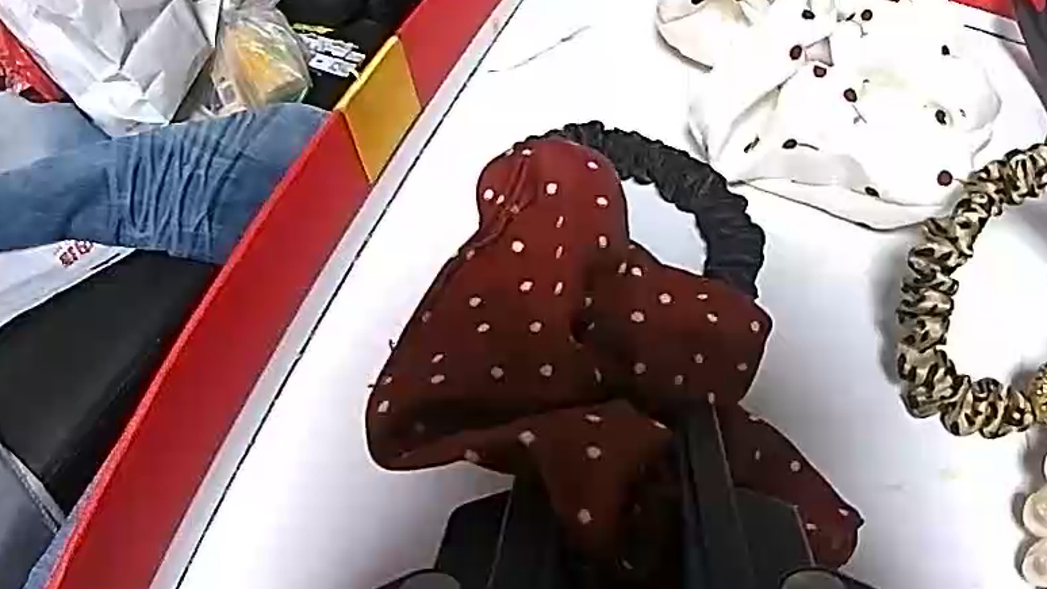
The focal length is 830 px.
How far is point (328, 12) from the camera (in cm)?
77.9
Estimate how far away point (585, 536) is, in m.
0.094
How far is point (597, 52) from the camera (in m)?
0.215
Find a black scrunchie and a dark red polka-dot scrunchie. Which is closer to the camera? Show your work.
Black scrunchie: pixel (723, 220), depth ≈ 17.2 cm
Dark red polka-dot scrunchie: pixel (551, 354), depth ≈ 10.9 cm
Depths: 10.9 < 17.2
Closer to the camera: dark red polka-dot scrunchie
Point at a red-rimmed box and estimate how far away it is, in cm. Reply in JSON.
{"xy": [152, 475], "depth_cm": 11.0}
